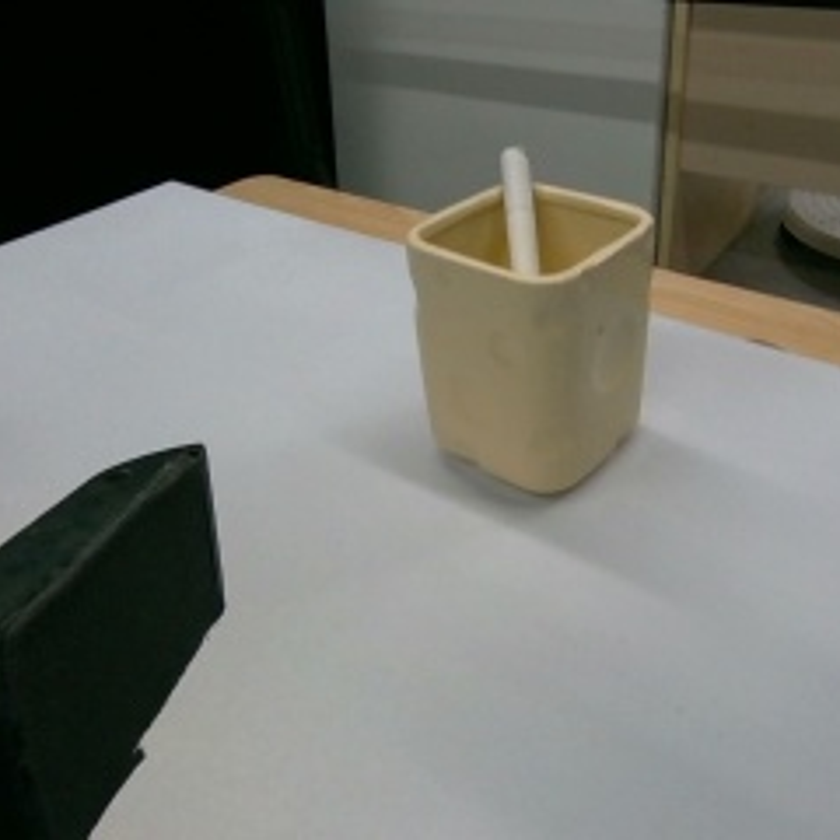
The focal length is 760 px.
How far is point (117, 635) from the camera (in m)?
0.07
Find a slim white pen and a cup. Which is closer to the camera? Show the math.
Slim white pen: pixel (516, 162), depth ≈ 32.9 cm
Cup: pixel (530, 337), depth ≈ 28.1 cm
Comparison: 28.1 < 32.9
Answer: cup
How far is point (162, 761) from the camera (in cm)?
24.4
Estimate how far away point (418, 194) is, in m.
1.91
